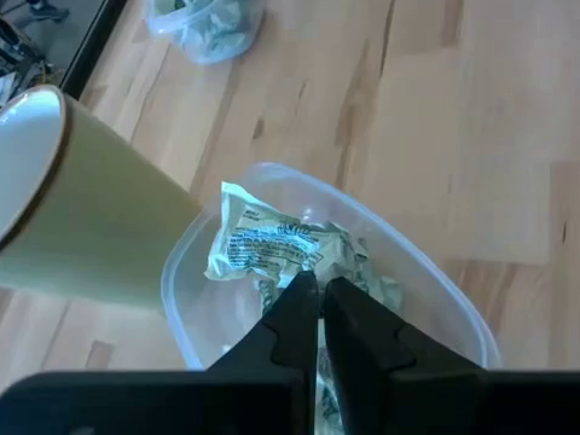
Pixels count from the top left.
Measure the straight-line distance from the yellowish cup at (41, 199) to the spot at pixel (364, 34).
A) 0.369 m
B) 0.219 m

B

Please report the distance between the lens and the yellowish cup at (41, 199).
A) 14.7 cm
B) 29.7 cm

A

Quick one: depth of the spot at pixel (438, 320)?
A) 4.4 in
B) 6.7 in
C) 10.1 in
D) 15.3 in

B

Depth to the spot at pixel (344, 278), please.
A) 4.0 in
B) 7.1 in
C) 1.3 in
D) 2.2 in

A

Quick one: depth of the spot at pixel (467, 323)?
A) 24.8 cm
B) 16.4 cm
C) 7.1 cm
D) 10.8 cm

B

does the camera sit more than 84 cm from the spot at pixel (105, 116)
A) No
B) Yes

A

